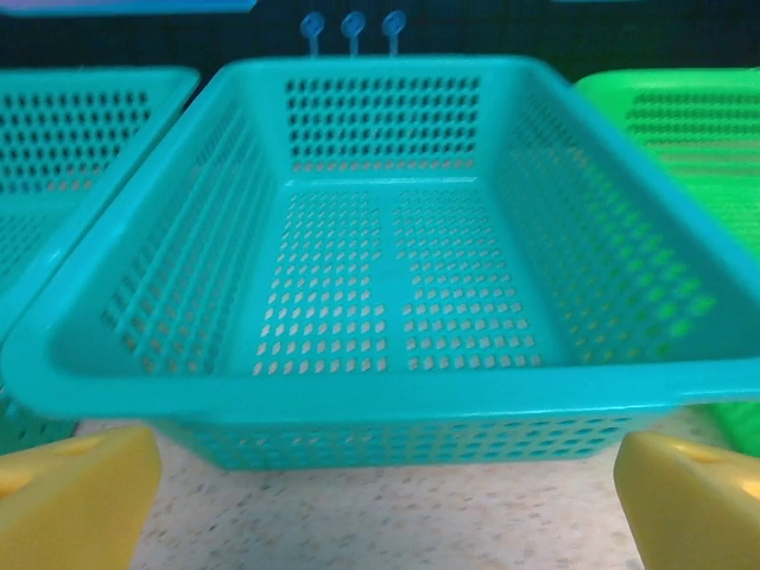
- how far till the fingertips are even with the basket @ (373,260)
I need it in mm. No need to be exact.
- 244 millimetres
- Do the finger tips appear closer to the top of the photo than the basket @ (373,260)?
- no
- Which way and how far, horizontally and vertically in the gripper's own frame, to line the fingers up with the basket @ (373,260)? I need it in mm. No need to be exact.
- 11 millimetres to the left, then 67 millimetres down
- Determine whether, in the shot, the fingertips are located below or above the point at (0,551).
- above
